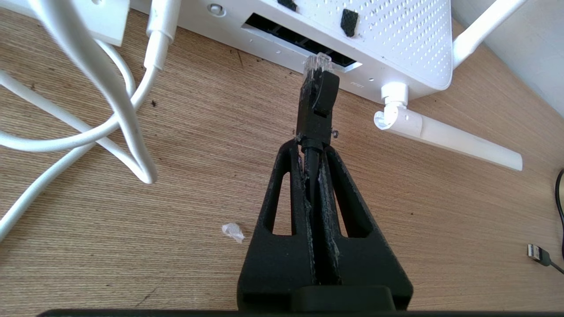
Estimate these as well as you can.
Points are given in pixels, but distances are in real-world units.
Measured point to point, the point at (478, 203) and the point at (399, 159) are 0.11 m apart.
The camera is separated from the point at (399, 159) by 0.19 m.
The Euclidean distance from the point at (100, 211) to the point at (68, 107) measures 0.04 m.
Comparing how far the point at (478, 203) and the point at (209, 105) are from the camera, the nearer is the point at (209, 105).
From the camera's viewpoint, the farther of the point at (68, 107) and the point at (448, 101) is the point at (448, 101).
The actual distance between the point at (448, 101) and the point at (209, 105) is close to 0.21 m.
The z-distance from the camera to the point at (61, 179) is 0.09 m.
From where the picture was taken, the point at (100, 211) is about 0.10 m away.
